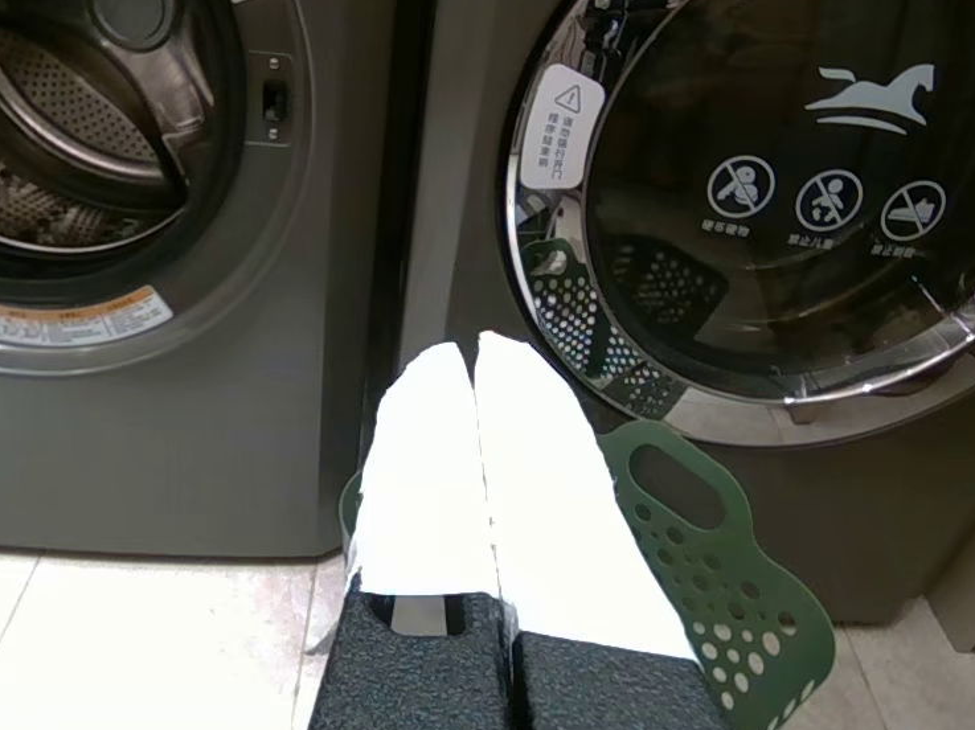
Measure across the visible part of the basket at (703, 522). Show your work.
True size ≈ 26.7 cm
Opposite edges: (652, 422), (797, 707)
Apparent size = √((797 − 652)² + (707 − 422)²) = 320 px
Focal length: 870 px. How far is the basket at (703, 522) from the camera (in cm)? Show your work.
Depth = focal length × true size ÷ apparent size = 870 × 26.7 ÷ 320 = 72.6 cm
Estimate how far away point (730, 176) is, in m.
0.715
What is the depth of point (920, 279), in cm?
76.7
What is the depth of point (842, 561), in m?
1.002
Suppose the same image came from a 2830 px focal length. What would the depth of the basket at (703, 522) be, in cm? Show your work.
Depth = focal length × true size ÷ apparent size = 2830 × 26.7 ÷ 320 = 236.1 cm
